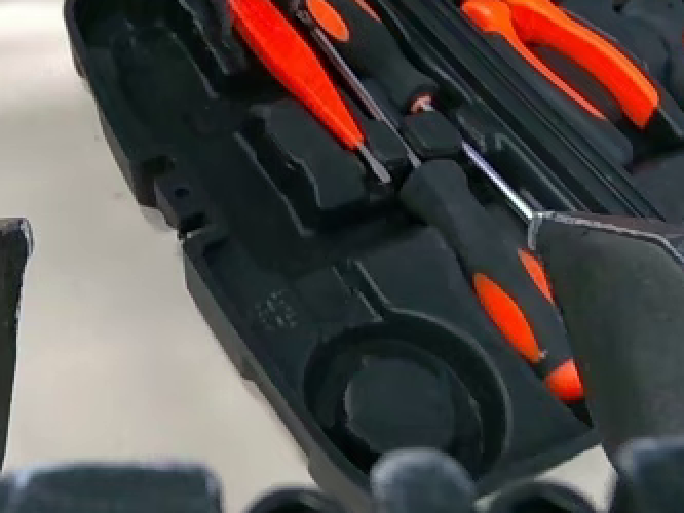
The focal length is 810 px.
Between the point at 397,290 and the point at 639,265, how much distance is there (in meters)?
0.184

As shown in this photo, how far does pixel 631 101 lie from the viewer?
0.336m

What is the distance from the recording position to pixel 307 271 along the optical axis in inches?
10.55

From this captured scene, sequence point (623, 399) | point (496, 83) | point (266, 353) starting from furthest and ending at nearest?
point (496, 83), point (266, 353), point (623, 399)

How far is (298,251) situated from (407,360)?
5.2cm

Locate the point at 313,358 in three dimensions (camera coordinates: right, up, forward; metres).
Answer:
(-0.009, -0.030, 0.247)

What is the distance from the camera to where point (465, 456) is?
24.1cm

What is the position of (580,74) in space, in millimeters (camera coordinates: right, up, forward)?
(96, 74, 344)

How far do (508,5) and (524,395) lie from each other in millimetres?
184

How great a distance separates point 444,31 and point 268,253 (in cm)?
12.7

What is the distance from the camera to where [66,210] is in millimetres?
276

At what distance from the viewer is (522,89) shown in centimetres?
32.1

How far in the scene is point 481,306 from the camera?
0.882 feet

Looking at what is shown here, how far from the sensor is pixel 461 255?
278mm

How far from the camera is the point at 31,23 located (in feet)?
1.083

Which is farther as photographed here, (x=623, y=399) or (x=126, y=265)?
(x=126, y=265)

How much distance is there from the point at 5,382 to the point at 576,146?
0.261 metres

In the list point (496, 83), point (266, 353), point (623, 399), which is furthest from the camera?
point (496, 83)

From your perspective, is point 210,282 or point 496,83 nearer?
point 210,282

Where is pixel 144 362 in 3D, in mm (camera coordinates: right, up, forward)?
(-61, -33, 249)

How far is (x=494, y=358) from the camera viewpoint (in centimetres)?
25.8

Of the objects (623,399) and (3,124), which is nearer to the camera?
(623,399)

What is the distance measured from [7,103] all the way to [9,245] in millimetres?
237
